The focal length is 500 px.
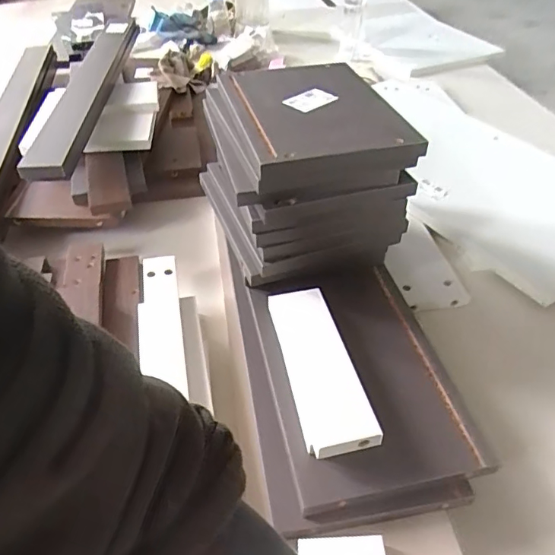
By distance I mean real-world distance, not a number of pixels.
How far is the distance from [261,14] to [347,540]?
1.468m

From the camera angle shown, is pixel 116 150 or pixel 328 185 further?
pixel 116 150

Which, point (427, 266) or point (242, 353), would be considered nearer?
point (242, 353)

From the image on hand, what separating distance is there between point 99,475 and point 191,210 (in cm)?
72.7

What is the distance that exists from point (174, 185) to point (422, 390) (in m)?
0.594

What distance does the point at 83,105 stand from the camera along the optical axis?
1.305m

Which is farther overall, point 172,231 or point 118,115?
point 118,115

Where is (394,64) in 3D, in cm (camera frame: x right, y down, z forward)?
(34.4, -62.9, 148.2)

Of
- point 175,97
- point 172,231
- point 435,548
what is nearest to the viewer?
point 435,548

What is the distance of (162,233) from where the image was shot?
857mm

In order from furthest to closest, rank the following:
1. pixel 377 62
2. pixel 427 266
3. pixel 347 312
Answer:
pixel 377 62
pixel 427 266
pixel 347 312

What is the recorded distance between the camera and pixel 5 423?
0.610ft

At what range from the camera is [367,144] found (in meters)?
0.525

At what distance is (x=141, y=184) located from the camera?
86.1cm

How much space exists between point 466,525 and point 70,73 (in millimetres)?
1354

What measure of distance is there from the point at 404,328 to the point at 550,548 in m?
0.249

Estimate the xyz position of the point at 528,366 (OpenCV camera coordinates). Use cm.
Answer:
(30.1, 10.6, 60.1)

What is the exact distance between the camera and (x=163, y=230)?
0.861 metres

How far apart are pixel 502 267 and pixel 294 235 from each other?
0.356 meters

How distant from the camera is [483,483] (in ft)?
1.662

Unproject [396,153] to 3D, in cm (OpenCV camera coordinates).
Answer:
(12.7, -13.2, 53.8)

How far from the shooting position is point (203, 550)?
0.226 m

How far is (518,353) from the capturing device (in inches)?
24.13
